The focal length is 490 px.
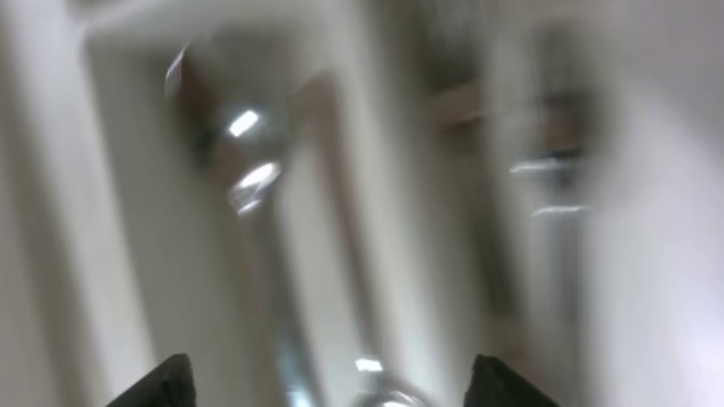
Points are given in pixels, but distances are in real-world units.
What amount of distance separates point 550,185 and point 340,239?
86 millimetres

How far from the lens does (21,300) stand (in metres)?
0.221

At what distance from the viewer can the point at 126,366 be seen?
22.4 cm

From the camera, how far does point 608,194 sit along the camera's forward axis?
190 millimetres

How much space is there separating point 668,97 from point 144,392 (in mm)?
192

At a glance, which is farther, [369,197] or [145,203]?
[369,197]

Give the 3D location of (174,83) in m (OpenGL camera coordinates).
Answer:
(-0.080, 0.051, -0.204)

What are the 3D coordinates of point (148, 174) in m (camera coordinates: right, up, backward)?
(-0.084, 0.011, -0.187)

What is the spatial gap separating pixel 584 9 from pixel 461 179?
79 millimetres

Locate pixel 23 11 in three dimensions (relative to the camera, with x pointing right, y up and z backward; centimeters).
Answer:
(-16.7, 9.5, -22.9)

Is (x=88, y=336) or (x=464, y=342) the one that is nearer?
(x=464, y=342)

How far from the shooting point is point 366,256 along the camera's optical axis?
20.8 centimetres

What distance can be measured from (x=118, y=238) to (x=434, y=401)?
0.140m

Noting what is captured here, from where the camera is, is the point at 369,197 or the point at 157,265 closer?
the point at 157,265

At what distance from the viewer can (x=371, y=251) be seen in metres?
0.207

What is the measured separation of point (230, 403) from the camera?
0.196 metres

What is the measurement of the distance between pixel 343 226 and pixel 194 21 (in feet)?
0.336

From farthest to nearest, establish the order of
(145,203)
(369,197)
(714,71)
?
(369,197)
(145,203)
(714,71)

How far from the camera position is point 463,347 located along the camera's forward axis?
0.195 meters

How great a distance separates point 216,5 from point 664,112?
172 millimetres

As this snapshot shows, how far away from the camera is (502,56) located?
19.3 centimetres

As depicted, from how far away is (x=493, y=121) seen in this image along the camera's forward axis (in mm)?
194

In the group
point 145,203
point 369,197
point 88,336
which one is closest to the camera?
point 145,203
